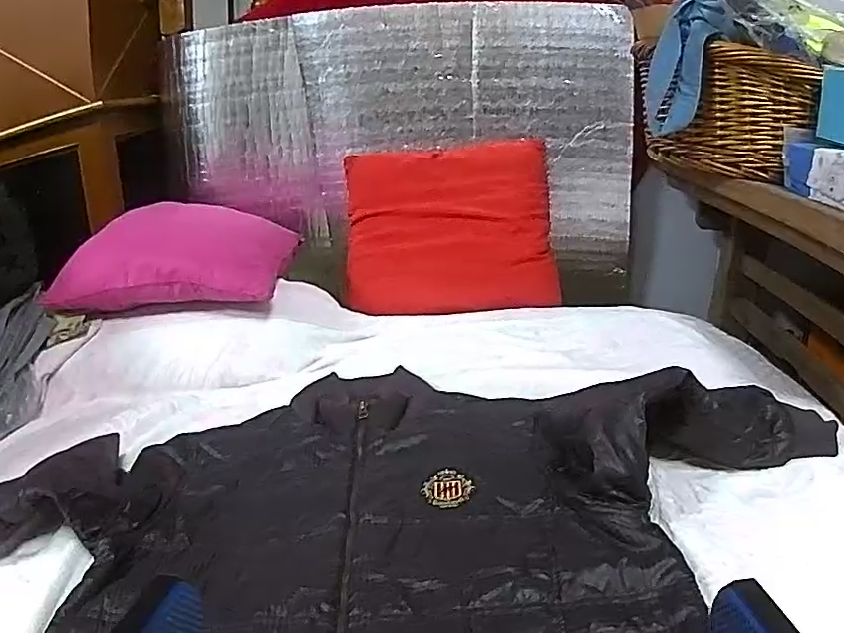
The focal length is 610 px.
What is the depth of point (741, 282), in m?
1.261
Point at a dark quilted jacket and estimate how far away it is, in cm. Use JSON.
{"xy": [402, 624], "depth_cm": 42.4}
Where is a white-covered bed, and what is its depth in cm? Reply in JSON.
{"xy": [790, 544], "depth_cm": 48.6}
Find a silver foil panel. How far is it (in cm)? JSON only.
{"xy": [402, 96], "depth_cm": 115.0}
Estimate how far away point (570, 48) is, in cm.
106.8
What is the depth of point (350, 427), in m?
0.662
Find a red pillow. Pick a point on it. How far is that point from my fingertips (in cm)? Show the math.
Where the fingertips would meet: at (455, 567), depth ≈ 12.9 cm
Red pillow: at (451, 225), depth ≈ 112.3 cm
Ahead = object depth - fingertip depth = 112.3 - 12.9 = 99.4 cm
Right of the fingertips ≈ 0.3 cm
Down from the fingertips ≈ -36.1 cm
Straight-line distance = √(ahead² + right² + down²) = √(99.4² + 0.3² + (-36.1)²) = 105.8 cm
